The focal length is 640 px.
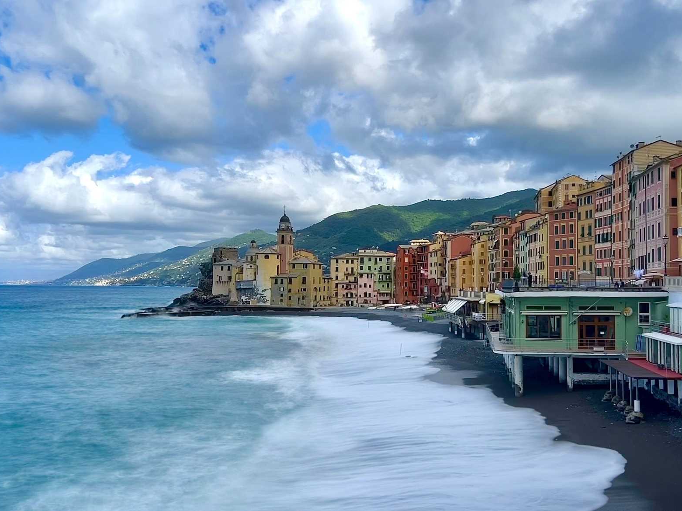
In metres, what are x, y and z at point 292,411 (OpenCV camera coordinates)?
(-2.79, 9.13, 37.69)

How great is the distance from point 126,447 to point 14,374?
105 ft

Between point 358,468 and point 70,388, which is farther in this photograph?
point 70,388

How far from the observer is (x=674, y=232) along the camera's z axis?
53595 millimetres

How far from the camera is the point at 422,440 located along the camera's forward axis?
2780 centimetres

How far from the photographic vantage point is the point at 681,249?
51854 mm

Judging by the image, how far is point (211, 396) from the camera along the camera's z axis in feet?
143

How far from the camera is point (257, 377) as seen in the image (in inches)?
2025

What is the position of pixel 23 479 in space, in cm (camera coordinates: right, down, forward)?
(-1351, 956, 2786)

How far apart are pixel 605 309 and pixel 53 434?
30.8m

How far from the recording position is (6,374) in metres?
58.2

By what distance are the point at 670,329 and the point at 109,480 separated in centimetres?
2812

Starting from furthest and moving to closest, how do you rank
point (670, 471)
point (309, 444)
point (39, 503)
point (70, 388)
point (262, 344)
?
1. point (262, 344)
2. point (70, 388)
3. point (309, 444)
4. point (39, 503)
5. point (670, 471)

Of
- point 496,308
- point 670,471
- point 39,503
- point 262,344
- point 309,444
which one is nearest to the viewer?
point 670,471

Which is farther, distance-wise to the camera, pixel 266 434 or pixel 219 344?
pixel 219 344

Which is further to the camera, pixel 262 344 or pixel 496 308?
pixel 262 344

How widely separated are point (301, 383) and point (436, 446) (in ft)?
71.8

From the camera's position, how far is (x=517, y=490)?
70.0 ft

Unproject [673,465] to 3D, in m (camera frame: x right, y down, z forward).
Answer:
(11.24, 7.11, 21.47)

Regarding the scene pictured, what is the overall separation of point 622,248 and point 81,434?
5512 centimetres

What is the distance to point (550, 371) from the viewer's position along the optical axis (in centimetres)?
4293

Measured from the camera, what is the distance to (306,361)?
60.3 m

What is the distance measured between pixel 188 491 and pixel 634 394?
2133 centimetres
